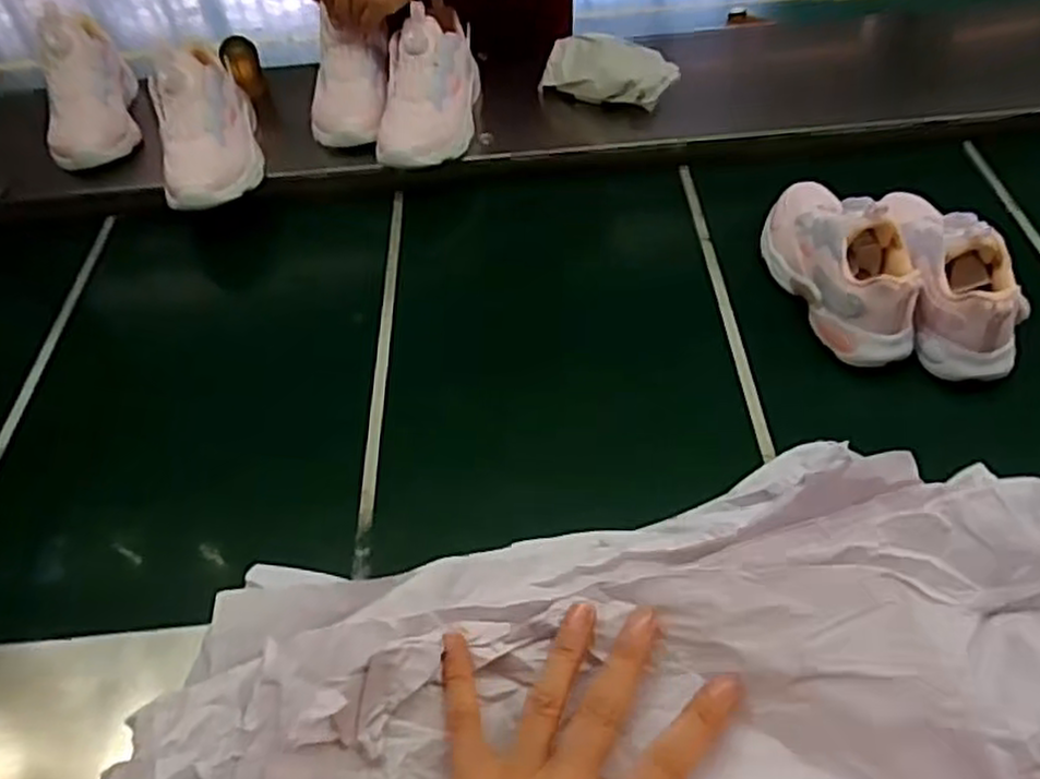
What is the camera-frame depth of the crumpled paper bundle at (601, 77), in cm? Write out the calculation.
Edge pixels: (552, 47), (670, 87)
Real span across the line of sight: about 13.8 cm
Span in the image = sqrt((670 - 552)^2 + (87 - 47)^2) = 125 px
Focal length: about 780 px
Distance = focal length * real span / span in the image = 780 * 13.8 / 125 = 86.1 cm
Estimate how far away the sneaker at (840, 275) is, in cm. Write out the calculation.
Edge pixels: (788, 187), (911, 353)
Real span across the line of sight: about 18.2 cm
Span in the image = sqrt((911 - 788)^2 + (353 - 187)^2) = 207 px
Distance = focal length * real span / span in the image = 780 * 18.2 / 207 = 68.6 cm
